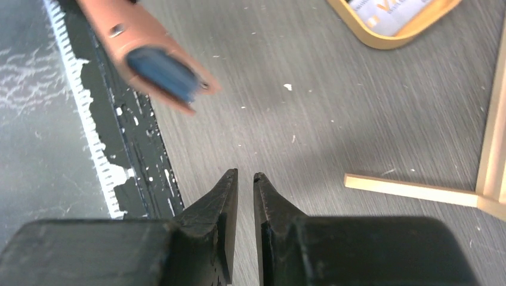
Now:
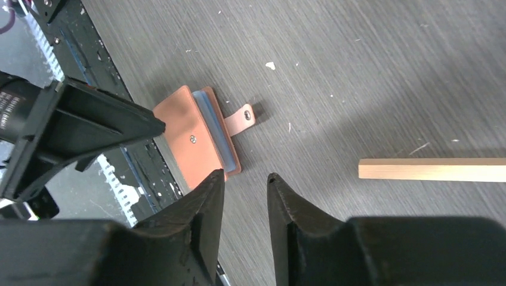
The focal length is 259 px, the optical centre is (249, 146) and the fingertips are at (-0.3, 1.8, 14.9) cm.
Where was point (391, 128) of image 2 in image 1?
[371, 154]
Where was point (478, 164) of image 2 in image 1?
[425, 187]
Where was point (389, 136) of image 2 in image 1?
[369, 159]
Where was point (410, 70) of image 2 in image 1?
[392, 114]
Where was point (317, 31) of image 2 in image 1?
[330, 70]
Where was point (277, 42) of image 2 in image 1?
[297, 70]
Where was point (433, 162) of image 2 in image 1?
[396, 182]
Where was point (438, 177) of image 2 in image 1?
[397, 193]
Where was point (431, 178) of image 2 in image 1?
[393, 193]
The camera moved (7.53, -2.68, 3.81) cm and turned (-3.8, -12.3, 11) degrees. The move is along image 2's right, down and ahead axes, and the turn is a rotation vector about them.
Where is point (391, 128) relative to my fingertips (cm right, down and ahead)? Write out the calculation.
In image 1: (371, 154)
Lens distortion: small
With the camera's turn undone = (371, 154) rotated by (3.8, 12.3, -11) degrees = (446, 104)
Parallax in x = 446 − 391 = 55 px
Pixels from centre = 446 − 249 = 197 px
Depth = (focal length × move right − pixels from centre × move ahead) ÷ parallax = (259 × 7.53 − 197 × 3.81) ÷ 55 = (1950.27 − 750.57) ÷ 55 = 1199.7 ÷ 55 = 21.8 cm
Right of the camera = (x − centre x) × depth ÷ focal length = (391 − 249) × 21.8 ÷ 259 = 12.0 cm
Down from the camera = (y − centre y) × depth ÷ focal length = (128 − 146) × 21.8 ÷ 259 = -1.5 cm
From the fingertips = (right, down, depth) − fingertips = (12.0, -1.5, 21.8) − (-0.3, 1.8, 14.9) = (12.3, -3.3, 6.9) cm
Is that point where the fingertips would close? no
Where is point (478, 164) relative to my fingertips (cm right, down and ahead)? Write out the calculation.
In image 1: (425, 187)
Lens distortion: small
With the camera's turn undone = (425, 187) rotated by (3.8, 12.3, -11) degrees = (525, 129)
Parallax in x = 525 − 478 = 47 px
Pixels from centre = 525 − 249 = 276 px
Depth = (focal length × move right − pixels from centre × move ahead) ÷ parallax = (259 × 7.53 − 276 × 3.81) ÷ 47 = (1950.27 − 1051.56) ÷ 47 = 898.71 ÷ 47 = 19.1 cm
Right of the camera ≈ 17.1 cm
Down from the camera ≈ 1.4 cm
From the fingertips = (right, down, depth) − fingertips = (17.1, 1.4, 19.1) − (-0.3, 1.8, 14.9) = (17.4, -0.4, 4.2) cm
Is that point where the fingertips would close? no
